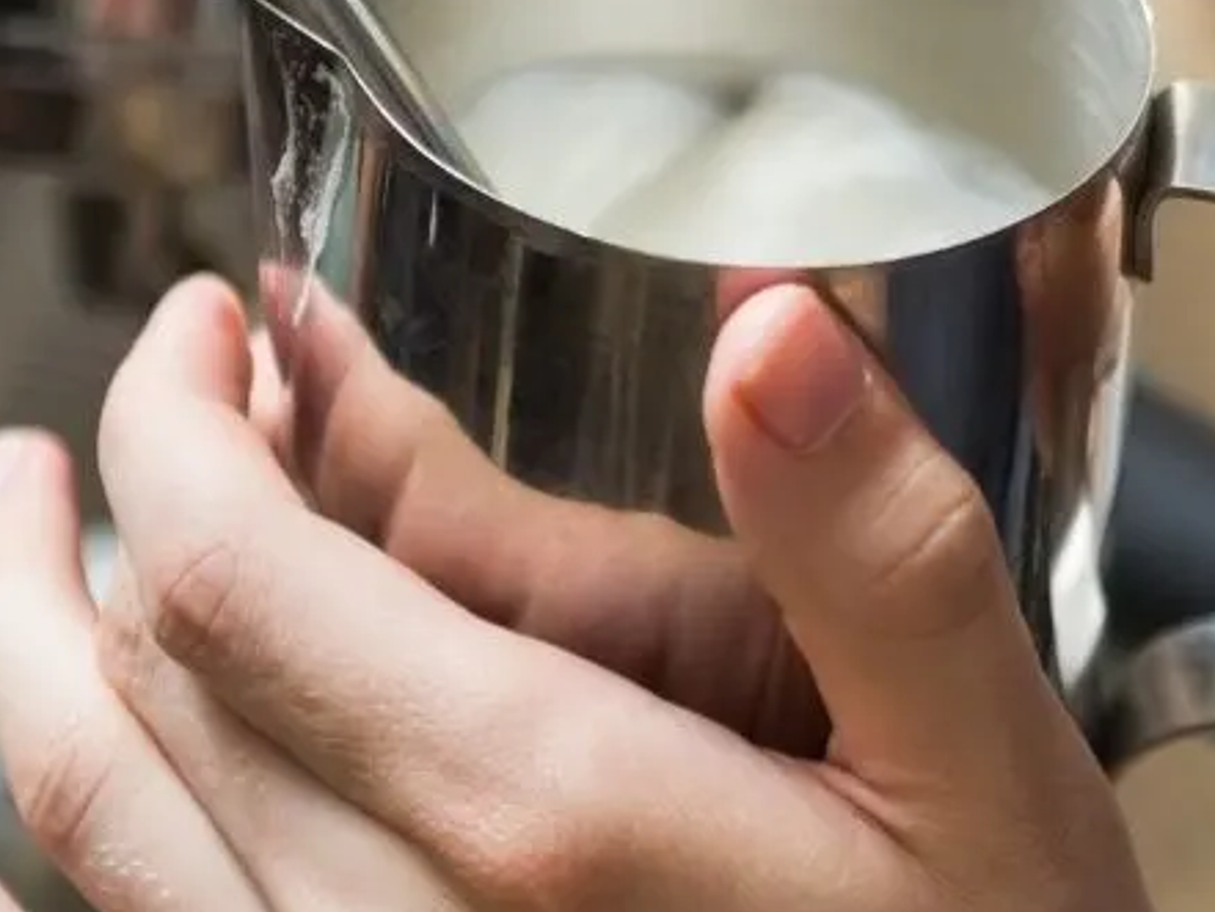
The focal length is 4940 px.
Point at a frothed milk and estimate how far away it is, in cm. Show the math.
Pixel: (736, 163)
Opposite edges: (466, 130), (1042, 202)
Span in the image = √((1042 - 466)² + (202 - 130)²) = 580 px
Real span ≈ 5.3 cm
Distance = focal length · real span / span in the image = 4940 · 5.3 / 580 = 45.1 cm
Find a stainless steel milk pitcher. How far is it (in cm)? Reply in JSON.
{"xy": [852, 9], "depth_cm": 46.5}
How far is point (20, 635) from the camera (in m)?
0.46
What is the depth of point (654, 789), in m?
0.42
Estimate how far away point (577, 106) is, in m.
0.46
